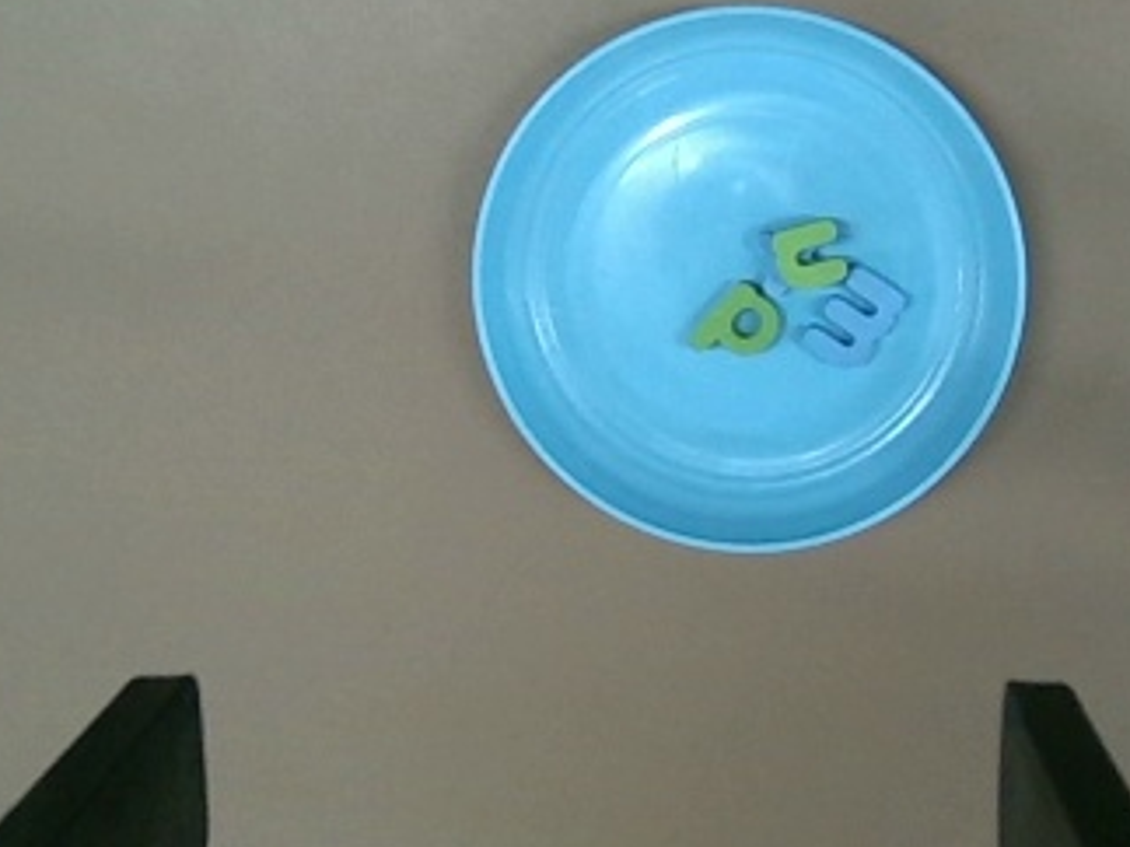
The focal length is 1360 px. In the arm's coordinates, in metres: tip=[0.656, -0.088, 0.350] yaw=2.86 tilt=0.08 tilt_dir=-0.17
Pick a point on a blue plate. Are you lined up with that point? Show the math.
Blue plate: pixel (750, 250)
Spot straight below the gripper: (736, 322)
Gap right in the picture ≈ 0.006 m
Gap up in the picture ≈ 0.027 m
Picture right, in the arm's axes = (cos(yaw), sin(yaw)) = (cos(2.86), sin(2.86)) = (-0.961, 0.278)
Picture up, in the arm's axes = (-sin(yaw), cos(yaw)) = (-0.278, -0.961)
Move = gap right · picture right + gap up · picture up = 0.006 · (-0.961, 0.278) + 0.027 · (-0.278, -0.961) = (-0.013, -0.024) m
Target = tip + move = (0.656, -0.088) + (-0.013, -0.024) = (0.643, -0.112) m
Distance to move = √((-0.013)² + (-0.024)²) = 0.027 m
Lined up (within 0.02 m)? 0.027 ≥ 0.02, so no
